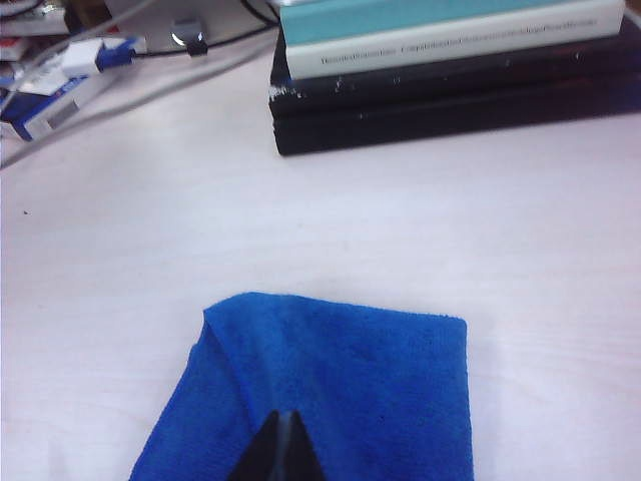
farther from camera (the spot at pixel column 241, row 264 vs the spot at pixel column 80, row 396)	the spot at pixel column 241, row 264
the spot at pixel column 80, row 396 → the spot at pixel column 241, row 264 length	122 mm
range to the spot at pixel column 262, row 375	218 mm
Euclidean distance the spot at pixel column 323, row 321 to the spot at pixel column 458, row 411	77 mm
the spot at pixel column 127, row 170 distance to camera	416 mm
